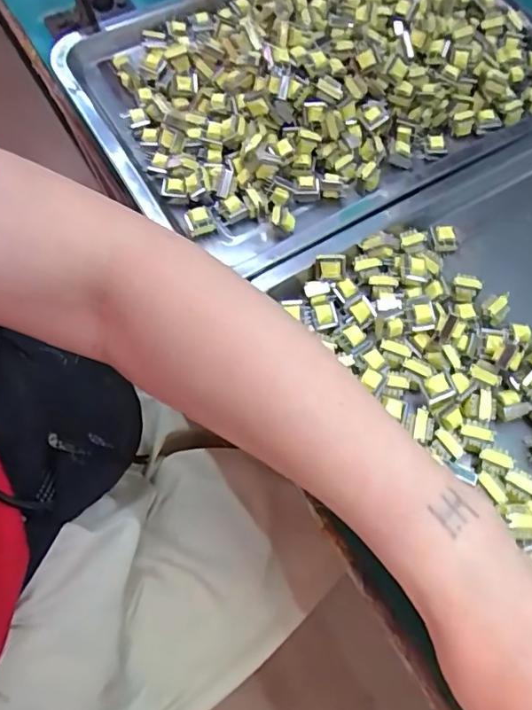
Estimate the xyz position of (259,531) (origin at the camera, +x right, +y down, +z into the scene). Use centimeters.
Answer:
(-0.3, 15.1, 45.5)

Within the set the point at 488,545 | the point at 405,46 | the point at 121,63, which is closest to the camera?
the point at 488,545

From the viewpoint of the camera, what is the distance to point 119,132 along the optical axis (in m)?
0.42

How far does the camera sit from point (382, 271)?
0.35 meters

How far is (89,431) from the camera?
40.3cm

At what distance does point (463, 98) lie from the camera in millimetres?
409

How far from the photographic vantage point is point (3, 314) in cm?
25.7

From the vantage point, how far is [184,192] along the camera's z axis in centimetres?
39.2

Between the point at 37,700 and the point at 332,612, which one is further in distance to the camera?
the point at 332,612

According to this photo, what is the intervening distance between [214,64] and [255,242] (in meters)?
0.15

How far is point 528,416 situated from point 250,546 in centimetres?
25.6

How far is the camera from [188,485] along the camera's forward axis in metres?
0.50

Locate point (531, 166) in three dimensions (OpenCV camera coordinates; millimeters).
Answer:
(209, -148, 390)

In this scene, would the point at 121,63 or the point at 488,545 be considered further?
the point at 121,63

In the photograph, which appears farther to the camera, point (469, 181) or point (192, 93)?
point (192, 93)

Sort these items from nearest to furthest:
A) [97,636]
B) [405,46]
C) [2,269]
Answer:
[2,269]
[97,636]
[405,46]

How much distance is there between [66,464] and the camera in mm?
394

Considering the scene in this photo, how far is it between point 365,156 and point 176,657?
41.5 centimetres

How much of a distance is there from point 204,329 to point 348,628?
30.15 inches

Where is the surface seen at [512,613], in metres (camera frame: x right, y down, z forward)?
(0.092, 0.096, 0.188)

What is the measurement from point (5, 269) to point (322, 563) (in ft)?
1.09

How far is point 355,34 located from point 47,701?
0.52m

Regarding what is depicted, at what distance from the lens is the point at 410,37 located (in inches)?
15.96
